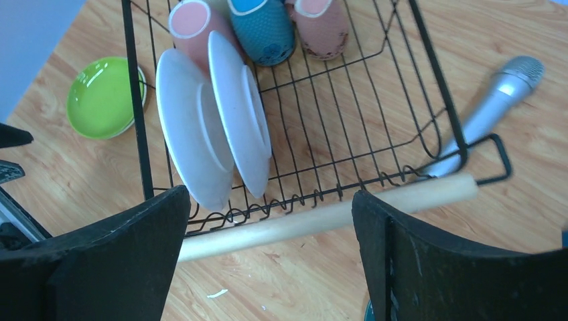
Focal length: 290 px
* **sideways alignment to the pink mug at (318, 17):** Right: 4.9 cm.
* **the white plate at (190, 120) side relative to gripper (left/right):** Left.
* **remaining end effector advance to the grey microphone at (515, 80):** 20.8 cm.
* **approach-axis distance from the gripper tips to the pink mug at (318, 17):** 26.2 cm.
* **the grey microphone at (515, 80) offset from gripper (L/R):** Right: 28.4 cm.
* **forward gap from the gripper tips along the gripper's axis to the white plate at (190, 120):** 13.1 cm.
